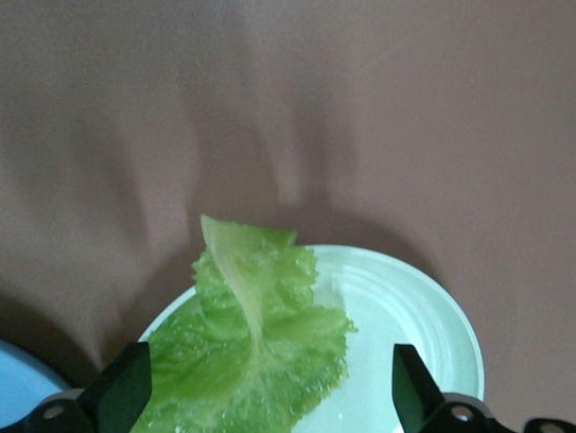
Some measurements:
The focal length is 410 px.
**Question:** What distance is the lettuce seen at (252, 367) from the camera at (inches)?
**Answer:** roughly 7.6 inches

**Question:** From this vantage point, how far off is the mint green plate seen at (411, 314) (inches)?
**Answer:** roughly 9.0 inches

**Question:** The spot at (136, 321) — depth (inches)?
**Answer:** roughly 8.3 inches

**Question:** Give me the range from the camera to the spot at (212, 363). Give it in inches.
**Answer:** roughly 7.4 inches

**Question:** Tell me how far into the scene the spot at (304, 264) sits, measured from the camera. Give it in inches.
**Answer:** roughly 7.5 inches

**Question:** How far away from the viewer does the spot at (443, 322) sit (inches)?
**Answer:** roughly 8.8 inches

